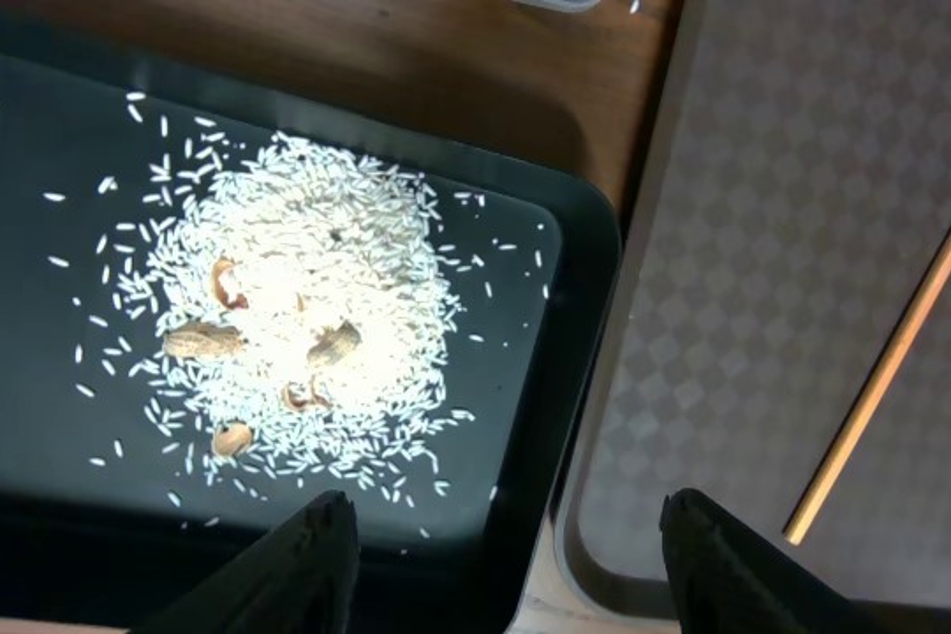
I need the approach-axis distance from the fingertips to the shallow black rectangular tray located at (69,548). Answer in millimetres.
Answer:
82 mm
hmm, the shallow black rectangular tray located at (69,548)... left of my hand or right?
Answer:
Left
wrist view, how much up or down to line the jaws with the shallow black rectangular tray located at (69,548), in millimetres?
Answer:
Down by 100 mm
